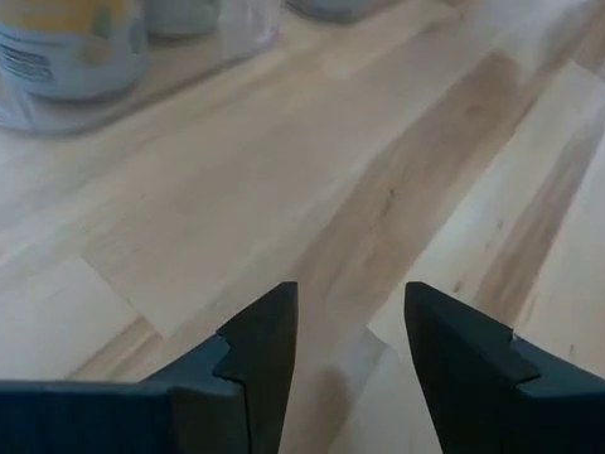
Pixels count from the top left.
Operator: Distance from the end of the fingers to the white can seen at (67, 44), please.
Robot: Approximately 5.2 inches
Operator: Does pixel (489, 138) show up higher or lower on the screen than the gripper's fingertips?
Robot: Higher
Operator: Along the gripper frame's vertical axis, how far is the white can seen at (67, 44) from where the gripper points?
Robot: 2.7 inches up
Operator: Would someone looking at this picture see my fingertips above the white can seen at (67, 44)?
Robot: No
